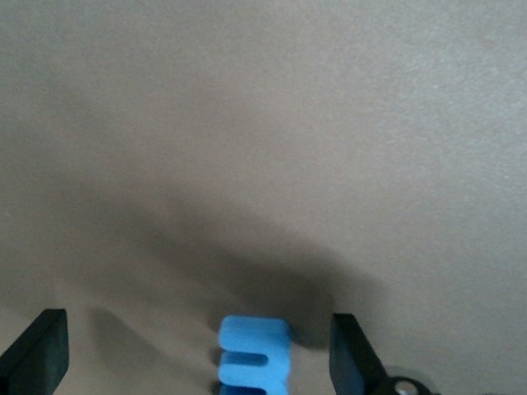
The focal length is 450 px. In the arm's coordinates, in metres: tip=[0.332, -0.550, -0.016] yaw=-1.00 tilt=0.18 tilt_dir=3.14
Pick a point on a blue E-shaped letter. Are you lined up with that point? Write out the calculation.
Blue E-shaped letter: at (252, 370)
Spot straight below the gripper: (200, 335)
Offset right in the image ≈ 0.020 m
Offset up in the image ≈ 0.000 m
Image right, in the arm's axes = (cos(yaw), sin(yaw)) = (cos(-1.00), sin(-1.00)) = (0.540, -0.841)
Image up, in the arm's axes = (-sin(yaw), cos(yaw)) = (0.841, 0.540)
Move = offset right · image right + offset up · image up = 0.020 · (0.540, -0.841) + 0.000 · (0.841, 0.540) = (0.011, -0.017) m
New position = tip + move = (0.332, -0.550) + (0.011, -0.017) = (0.343, -0.567) m
Length of the move = √(0.011² + (-0.017)²) = 0.02025 m
Lined up (within 0.02 m)? 0.02025 ≥ 0.02, so no
